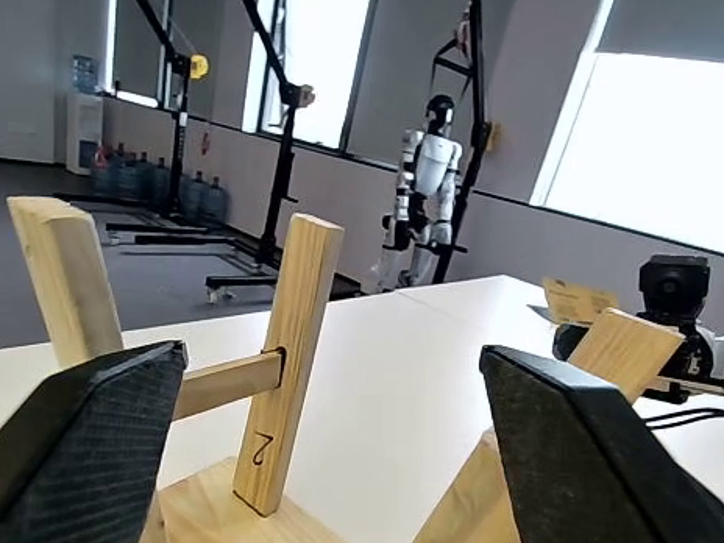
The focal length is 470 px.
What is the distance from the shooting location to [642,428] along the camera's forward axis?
0.064 m

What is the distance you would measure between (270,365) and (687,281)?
0.934 feet

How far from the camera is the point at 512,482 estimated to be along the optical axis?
0.084m

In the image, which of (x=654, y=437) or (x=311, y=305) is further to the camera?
(x=311, y=305)

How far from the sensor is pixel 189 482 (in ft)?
1.126

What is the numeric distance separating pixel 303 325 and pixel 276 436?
86mm

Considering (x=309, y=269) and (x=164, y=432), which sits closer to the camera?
(x=164, y=432)

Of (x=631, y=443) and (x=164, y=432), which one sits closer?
(x=631, y=443)

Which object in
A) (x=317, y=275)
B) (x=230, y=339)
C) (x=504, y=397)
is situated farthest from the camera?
(x=230, y=339)

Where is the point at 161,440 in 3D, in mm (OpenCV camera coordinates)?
(-38, 32, 87)

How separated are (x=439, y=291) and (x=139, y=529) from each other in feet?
3.632

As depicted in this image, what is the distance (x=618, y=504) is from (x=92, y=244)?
0.164m

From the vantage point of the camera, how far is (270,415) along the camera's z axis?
1.029 ft

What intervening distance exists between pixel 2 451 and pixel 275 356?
0.243 meters

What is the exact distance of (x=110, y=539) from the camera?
0.067 m

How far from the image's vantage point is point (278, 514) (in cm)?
33.3

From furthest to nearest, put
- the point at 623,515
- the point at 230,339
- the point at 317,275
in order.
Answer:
the point at 230,339, the point at 317,275, the point at 623,515

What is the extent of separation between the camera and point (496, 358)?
95mm

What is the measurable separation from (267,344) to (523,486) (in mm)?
243

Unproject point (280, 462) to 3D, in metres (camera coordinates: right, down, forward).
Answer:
(-0.058, 0.135, 0.320)

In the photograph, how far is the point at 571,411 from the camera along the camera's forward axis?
0.067 m

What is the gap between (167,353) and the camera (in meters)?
0.091

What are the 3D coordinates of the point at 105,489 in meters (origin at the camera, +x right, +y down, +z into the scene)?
(-0.037, 0.032, 0.065)
